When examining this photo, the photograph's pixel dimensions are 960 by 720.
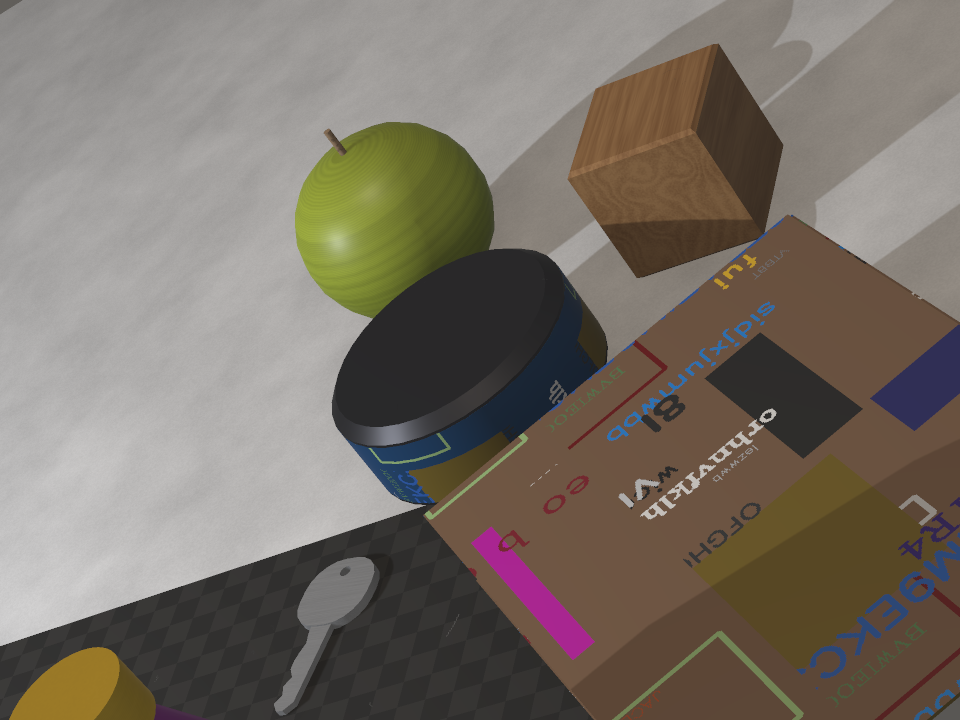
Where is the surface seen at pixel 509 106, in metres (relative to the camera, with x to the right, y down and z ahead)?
(0.011, -0.095, 0.966)

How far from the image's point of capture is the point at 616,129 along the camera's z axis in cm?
80.5

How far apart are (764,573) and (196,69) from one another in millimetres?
600

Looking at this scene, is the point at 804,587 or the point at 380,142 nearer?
the point at 804,587

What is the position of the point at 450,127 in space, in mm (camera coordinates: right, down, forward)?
(-11, -89, 981)

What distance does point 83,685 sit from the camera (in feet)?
1.787

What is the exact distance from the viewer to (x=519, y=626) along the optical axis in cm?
67.2

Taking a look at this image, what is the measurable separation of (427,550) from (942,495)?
207 mm

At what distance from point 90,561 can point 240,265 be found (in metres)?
0.155

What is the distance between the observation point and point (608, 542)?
2.221 ft

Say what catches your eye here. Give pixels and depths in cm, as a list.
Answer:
- can [463, 369]: 77.1 cm
- cube [677, 162]: 78.8 cm

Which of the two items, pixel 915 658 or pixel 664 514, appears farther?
pixel 664 514

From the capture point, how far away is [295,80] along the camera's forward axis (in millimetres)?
1096

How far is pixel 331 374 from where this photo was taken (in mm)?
892

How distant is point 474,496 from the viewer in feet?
2.388

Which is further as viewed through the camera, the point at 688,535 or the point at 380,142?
the point at 380,142

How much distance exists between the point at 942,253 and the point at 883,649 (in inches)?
7.40

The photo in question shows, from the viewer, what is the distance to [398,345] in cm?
80.4
